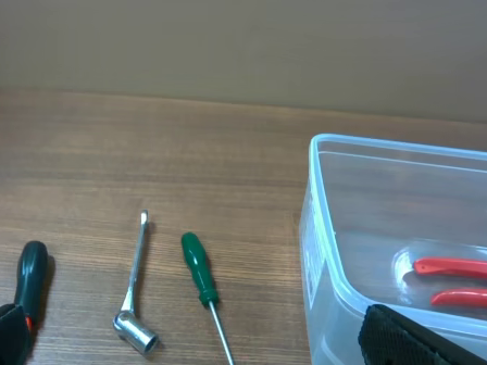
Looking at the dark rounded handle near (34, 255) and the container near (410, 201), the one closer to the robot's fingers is the dark rounded handle.
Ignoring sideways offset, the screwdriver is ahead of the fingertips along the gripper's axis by seven inches.
